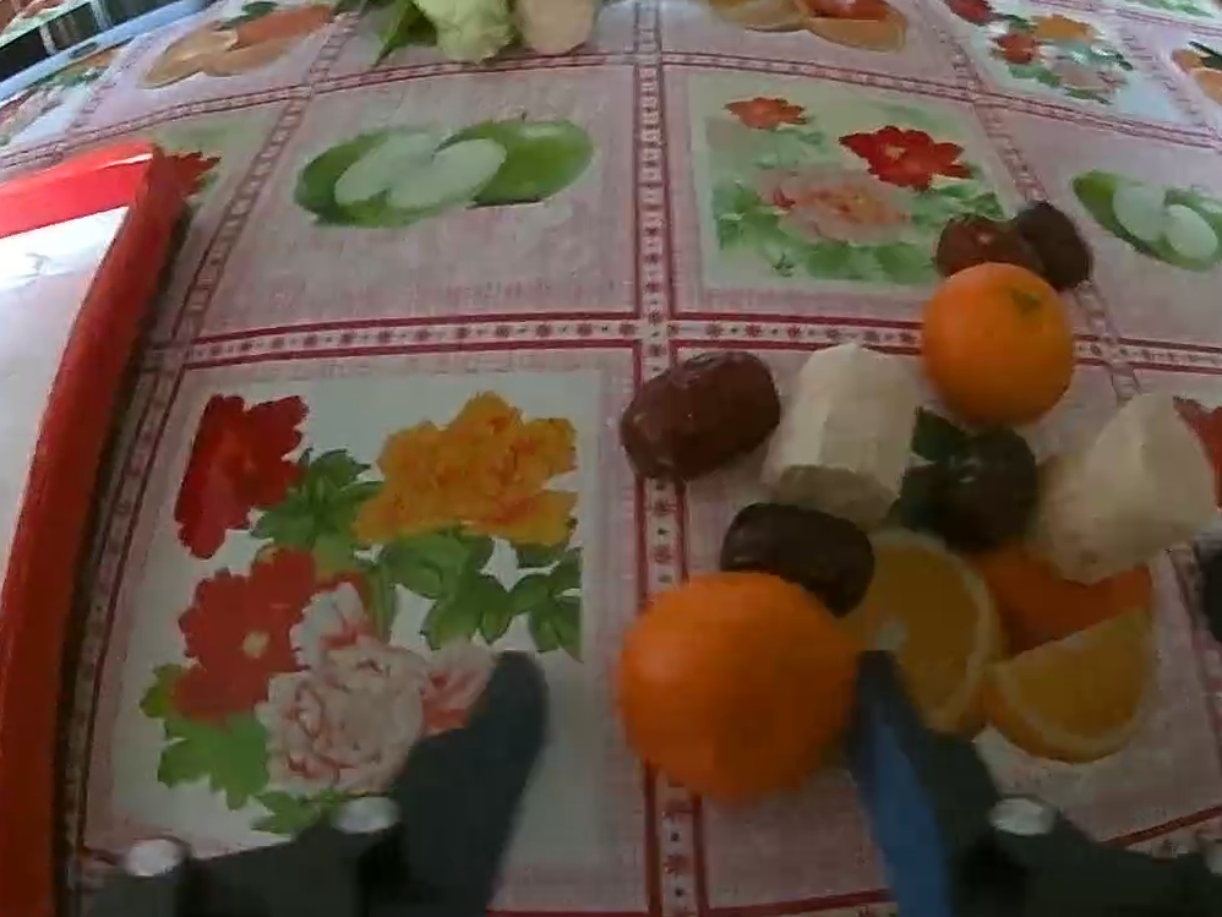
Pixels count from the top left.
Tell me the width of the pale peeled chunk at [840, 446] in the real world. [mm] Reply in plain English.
The pale peeled chunk at [840, 446] is roughly 24 millimeters across.
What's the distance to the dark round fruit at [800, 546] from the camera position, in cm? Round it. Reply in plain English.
Along the camera's viewing axis, the dark round fruit at [800, 546] is 13 centimeters out.
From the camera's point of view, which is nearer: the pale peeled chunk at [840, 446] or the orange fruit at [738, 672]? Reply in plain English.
When the pale peeled chunk at [840, 446] and the orange fruit at [738, 672] are compared by distance to the camera, the closer is the orange fruit.
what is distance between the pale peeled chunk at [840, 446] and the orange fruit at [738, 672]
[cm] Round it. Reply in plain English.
The vector from the pale peeled chunk at [840, 446] to the orange fruit at [738, 672] has a length of 4 centimeters.
